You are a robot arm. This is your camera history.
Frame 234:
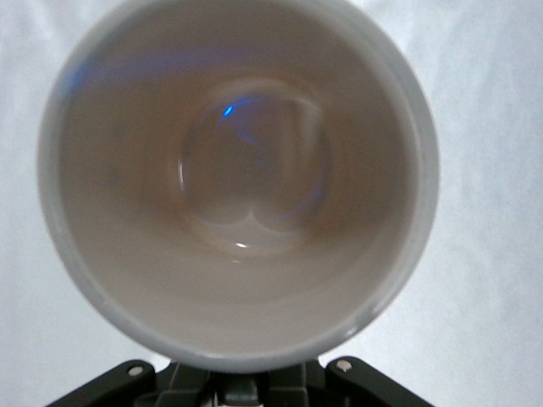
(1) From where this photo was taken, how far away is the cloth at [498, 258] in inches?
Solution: 9.6 inches
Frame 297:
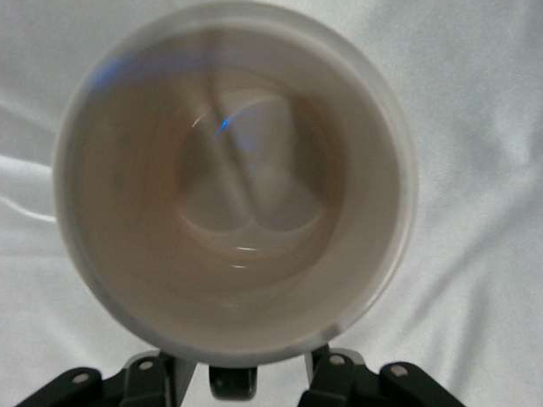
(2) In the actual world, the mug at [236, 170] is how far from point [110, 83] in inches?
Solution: 2.8 inches
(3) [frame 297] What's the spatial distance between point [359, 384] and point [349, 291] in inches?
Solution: 1.6 inches
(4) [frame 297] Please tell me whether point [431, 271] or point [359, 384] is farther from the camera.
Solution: Point [431, 271]
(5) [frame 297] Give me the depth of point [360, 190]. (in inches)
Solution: 6.4 inches
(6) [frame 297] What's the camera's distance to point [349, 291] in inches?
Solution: 5.5 inches
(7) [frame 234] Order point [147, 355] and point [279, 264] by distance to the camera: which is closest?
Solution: Point [279, 264]
